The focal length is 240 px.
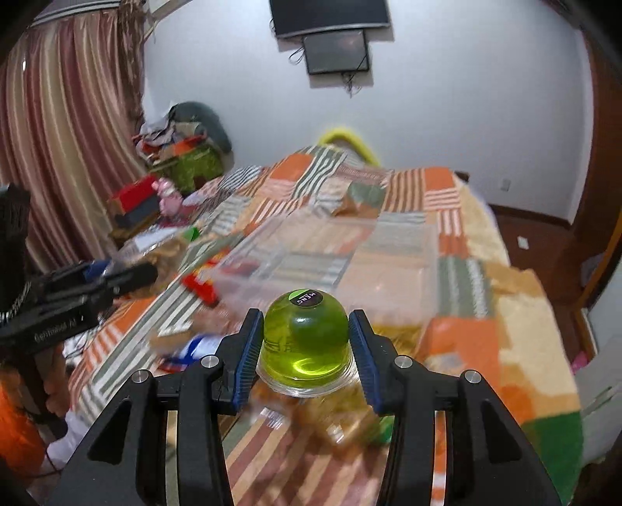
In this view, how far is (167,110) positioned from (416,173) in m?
1.843

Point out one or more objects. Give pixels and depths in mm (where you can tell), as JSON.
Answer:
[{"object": "green jelly cup", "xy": [305, 335], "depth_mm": 99}, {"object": "clear tub", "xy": [350, 257]}]

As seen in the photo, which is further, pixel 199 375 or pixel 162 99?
pixel 162 99

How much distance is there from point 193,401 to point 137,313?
1.408 feet

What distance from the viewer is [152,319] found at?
0.331 meters

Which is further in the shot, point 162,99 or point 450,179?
point 162,99

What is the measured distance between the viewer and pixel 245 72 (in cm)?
131.0

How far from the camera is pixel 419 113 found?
1.208 meters

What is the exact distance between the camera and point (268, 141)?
5.392 ft

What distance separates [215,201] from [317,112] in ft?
3.049

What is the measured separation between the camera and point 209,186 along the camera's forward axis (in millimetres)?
1230

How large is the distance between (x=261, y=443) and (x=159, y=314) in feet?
0.919

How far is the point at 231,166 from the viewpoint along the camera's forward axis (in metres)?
1.855

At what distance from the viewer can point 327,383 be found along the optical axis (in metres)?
0.102

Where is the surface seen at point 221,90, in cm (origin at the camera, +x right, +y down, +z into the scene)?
(-63.5, -128.2, 143.5)

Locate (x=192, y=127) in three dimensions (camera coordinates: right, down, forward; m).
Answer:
(-0.848, -0.994, 1.489)

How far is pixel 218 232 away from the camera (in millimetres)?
665

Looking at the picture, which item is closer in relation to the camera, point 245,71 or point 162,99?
point 245,71
